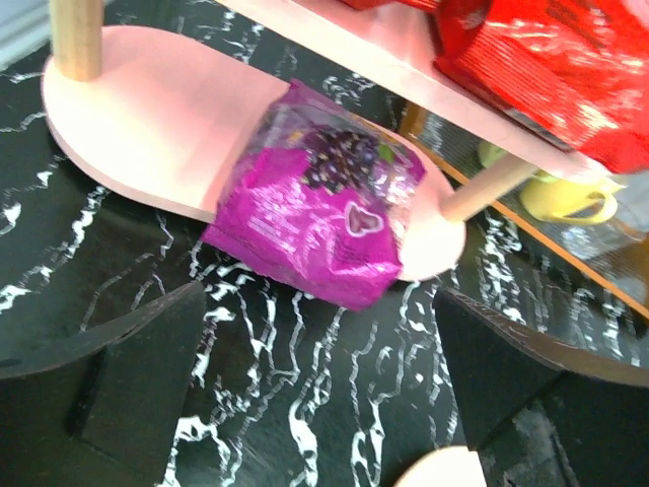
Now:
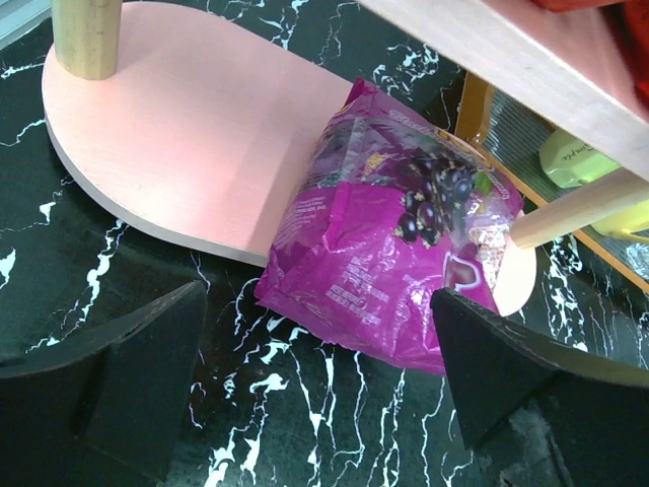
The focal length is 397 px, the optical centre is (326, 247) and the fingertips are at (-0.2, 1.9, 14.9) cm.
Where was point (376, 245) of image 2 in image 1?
[285, 188]
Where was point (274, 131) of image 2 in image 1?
[228, 121]
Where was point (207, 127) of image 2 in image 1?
[173, 116]
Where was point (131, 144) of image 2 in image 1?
[110, 127]
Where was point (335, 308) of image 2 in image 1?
[257, 238]
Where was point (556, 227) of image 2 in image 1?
[473, 201]
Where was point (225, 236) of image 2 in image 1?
[183, 197]
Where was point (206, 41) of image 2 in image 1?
[175, 54]
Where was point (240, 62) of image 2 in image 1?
[203, 70]
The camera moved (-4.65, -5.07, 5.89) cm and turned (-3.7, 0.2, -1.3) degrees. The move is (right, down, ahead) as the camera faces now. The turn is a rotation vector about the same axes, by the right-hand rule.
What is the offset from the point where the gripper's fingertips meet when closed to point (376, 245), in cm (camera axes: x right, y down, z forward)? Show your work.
Same point in image 1: (285, 188)
Lens distortion: small
Corrected for the turn = (285, 188) rotated by (3.7, -0.2, 1.3) degrees = (285, 161)
Shift in x = 285 − 376 = -91 px
Pixels from centre = 285 − 326 = -41 px
Depth = (focal length × move right − pixels from centre × move ahead) ÷ shift = (397 × (-4.65) − (-41) × 5.89) ÷ (-91) = (-1846.05 − (-241.49)) ÷ (-91) = -1604.56 ÷ (-91) = 17.6 cm
Right of the camera = (x − centre x) × depth ÷ focal length = (376 − 326) × 17.6 ÷ 397 = 2.2 cm
Down from the camera = (y − centre y) × depth ÷ focal length = (245 − 247) × 17.6 ÷ 397 = -0.1 cm
Offset = (right, down, depth) − fingertips = (2.2, -0.1, 17.6) − (-0.2, 1.9, 14.9) = (2.4, -2.0, 2.7) cm
Would closing now pinch that exact spot? no
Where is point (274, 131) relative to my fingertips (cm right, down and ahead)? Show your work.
Same point in image 1: (228, 121)
Lens distortion: small
Corrected for the turn = (228, 121) rotated by (3.7, -0.2, 1.3) degrees = (227, 90)
Shift in x = 227 − 274 = -47 px
Pixels from centre = 227 − 326 = -99 px
Depth = (focal length × move right − pixels from centre × move ahead) ÷ shift = (397 × (-4.65) − (-99) × 5.89) ÷ (-47) = (-1846.05 − (-583.11)) ÷ (-47) = -1262.94 ÷ (-47) = 26.9 cm
Right of the camera = (x − centre x) × depth ÷ focal length = (274 − 326) × 26.9 ÷ 397 = -3.5 cm
Down from the camera = (y − centre y) × depth ÷ focal length = (131 − 247) × 26.9 ÷ 397 = -7.9 cm
Offset = (right, down, depth) − fingertips = (-3.5, -7.9, 26.9) − (-0.2, 1.9, 14.9) = (-3.3, -9.8, 12.0) cm
Would closing now pinch that exact spot? no
